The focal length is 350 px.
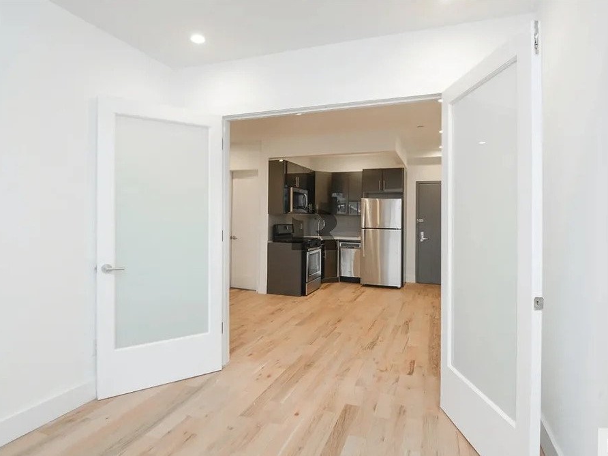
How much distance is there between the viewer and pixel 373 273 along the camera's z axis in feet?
22.1

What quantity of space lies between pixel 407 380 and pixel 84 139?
298 centimetres

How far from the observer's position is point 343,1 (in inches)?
84.8

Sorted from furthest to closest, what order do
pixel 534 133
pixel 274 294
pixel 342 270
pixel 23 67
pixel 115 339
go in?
1. pixel 342 270
2. pixel 274 294
3. pixel 115 339
4. pixel 23 67
5. pixel 534 133

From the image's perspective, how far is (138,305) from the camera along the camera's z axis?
2.68 m

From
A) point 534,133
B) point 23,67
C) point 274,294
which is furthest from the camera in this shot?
point 274,294

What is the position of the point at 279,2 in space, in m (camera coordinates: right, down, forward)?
(-0.15, -1.40, 2.18)

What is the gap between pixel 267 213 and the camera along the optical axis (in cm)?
606

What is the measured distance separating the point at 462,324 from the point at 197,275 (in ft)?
6.58

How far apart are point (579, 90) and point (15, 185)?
298cm

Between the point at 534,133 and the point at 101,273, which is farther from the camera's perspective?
the point at 101,273

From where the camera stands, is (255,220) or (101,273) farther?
(255,220)

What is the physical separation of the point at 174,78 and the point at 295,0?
1.55 meters

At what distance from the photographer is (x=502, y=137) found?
5.62 ft

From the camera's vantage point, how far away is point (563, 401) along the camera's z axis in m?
1.66

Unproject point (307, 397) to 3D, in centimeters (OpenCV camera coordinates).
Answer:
(3, 120, 249)

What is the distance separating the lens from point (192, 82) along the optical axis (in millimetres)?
3185

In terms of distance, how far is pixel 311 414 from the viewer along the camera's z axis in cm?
227

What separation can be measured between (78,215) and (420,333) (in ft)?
11.5

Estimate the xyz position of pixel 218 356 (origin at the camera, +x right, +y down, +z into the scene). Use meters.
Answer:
(-0.71, 1.07, 2.95)

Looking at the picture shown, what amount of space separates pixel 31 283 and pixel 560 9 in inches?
131

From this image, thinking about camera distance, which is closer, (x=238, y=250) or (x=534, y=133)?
(x=534, y=133)

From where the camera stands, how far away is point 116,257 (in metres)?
2.57
